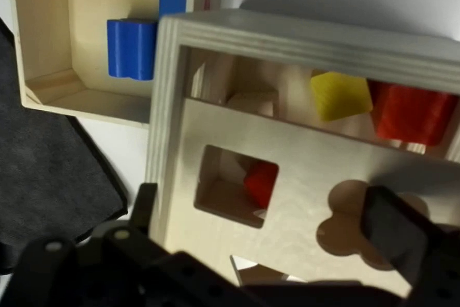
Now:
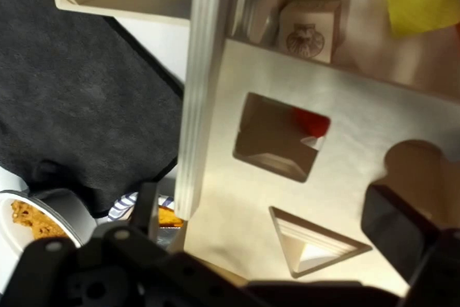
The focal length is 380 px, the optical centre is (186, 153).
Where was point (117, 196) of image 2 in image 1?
hidden
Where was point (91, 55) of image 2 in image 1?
[30, 121]
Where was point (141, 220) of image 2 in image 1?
on the gripper
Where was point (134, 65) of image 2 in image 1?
[70, 139]
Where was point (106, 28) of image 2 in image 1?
hidden
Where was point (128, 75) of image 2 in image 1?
[62, 146]
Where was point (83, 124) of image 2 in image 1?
[7, 180]
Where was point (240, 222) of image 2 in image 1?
out of view
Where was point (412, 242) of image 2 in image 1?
on the gripper
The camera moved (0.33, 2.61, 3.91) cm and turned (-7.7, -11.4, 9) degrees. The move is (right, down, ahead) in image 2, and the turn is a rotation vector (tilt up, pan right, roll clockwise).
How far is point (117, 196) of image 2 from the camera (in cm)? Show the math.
Same point in image 1: hidden, so can't triangulate
Estimated depth: about 43.7 cm
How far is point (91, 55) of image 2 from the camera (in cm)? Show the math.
Same point in image 1: (30, 121)
Lens distortion: small
Corrected for the turn = (30, 121) rotated by (7.7, 11.4, -9) degrees = (104, 90)
Shift in y = 90 - 55 = 35 px
Pixels from centre = 90 - 153 = -63 px
Depth = (focal length * move down - pixels from centre * move ahead) / shift = (380 * 2.61 - (-63) * 3.91) / 35 = (991.8 - (-246.33)) / 35 = 1238.13 / 35 = 35.4 cm
